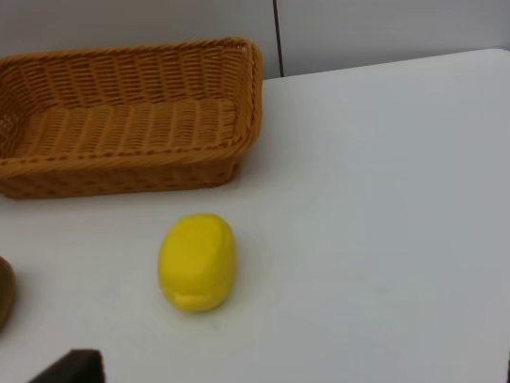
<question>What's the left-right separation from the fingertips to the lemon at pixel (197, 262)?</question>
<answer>Should be 7 centimeters to the left.</answer>
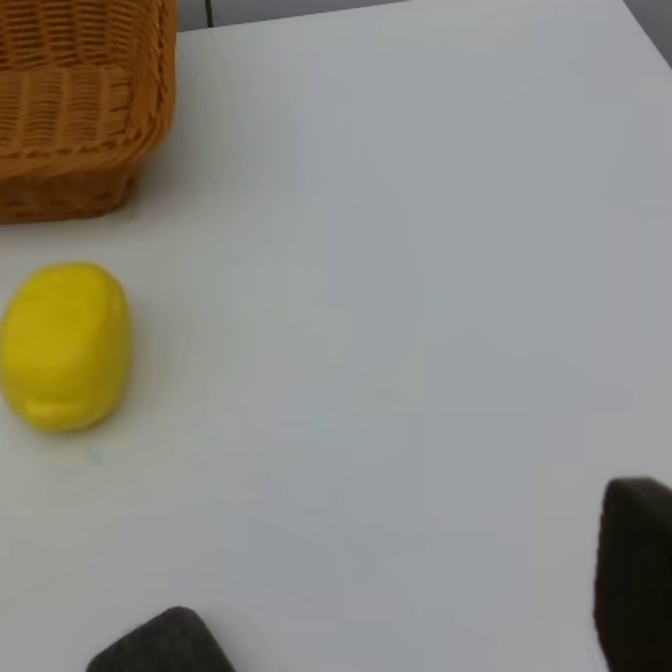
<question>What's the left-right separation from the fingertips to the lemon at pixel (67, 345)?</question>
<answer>Should be 7 centimeters to the left.</answer>
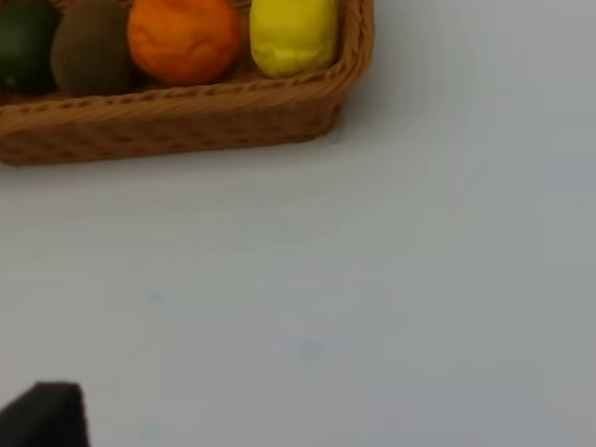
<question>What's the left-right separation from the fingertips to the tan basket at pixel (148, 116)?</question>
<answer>Should be 13 centimeters to the left.</answer>
